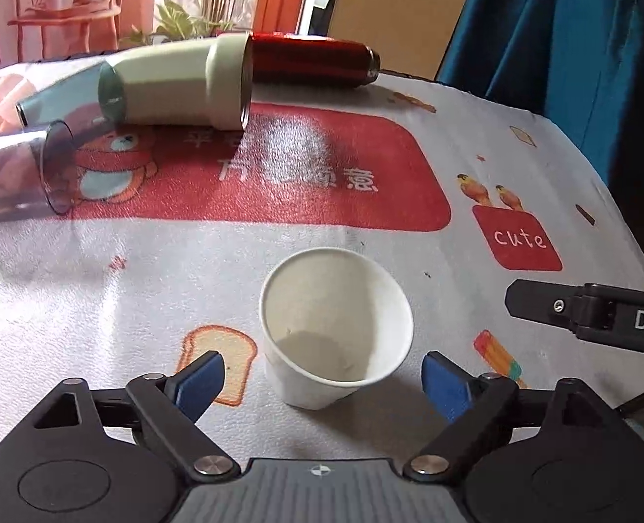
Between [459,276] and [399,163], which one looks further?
[399,163]

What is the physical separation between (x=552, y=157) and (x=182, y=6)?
2.841 ft

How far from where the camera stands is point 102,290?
0.194m

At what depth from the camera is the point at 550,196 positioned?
1.254ft

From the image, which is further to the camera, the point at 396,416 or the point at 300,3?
the point at 300,3

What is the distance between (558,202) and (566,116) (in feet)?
0.824

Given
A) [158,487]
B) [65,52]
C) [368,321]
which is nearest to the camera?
[158,487]

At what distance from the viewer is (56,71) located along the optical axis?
350 millimetres

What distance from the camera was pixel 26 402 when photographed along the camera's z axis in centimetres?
14.0

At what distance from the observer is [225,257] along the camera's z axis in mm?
229

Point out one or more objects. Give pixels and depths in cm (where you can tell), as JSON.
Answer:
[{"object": "white paper cup", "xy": [335, 328]}, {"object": "cream tumbler", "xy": [180, 82], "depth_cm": 25.3}]

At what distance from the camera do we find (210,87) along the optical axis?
254 mm

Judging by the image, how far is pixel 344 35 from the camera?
2.389 feet

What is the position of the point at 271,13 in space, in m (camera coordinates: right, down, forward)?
(-0.117, -0.576, 0.709)

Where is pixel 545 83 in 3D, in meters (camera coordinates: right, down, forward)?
(0.396, -0.320, 0.510)

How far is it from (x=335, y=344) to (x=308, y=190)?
0.135m

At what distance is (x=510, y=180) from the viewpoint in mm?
374

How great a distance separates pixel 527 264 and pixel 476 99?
0.354 metres
